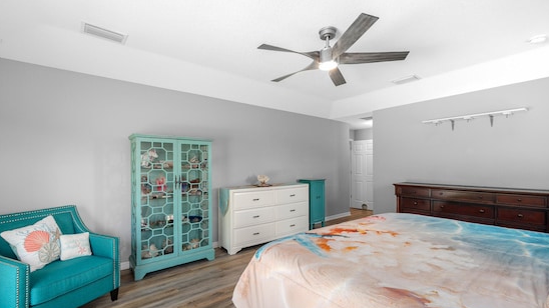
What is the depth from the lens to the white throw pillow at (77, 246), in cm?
238.8
